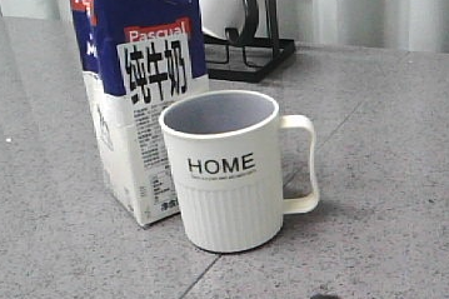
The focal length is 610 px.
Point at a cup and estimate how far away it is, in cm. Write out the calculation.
Location: (247, 215)
Opposite edges: (229, 90), (262, 243)
Size in pixels = sqrt((262 - 229)^2 + (243 - 90)^2) = 157 px
Physical size ≈ 11.5 cm
Distance = focal length * physical size / size in pixels = 610 * 11.5 / 157 = 44.7 cm
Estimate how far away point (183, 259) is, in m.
0.45
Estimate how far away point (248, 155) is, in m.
0.41
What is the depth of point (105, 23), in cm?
40.1
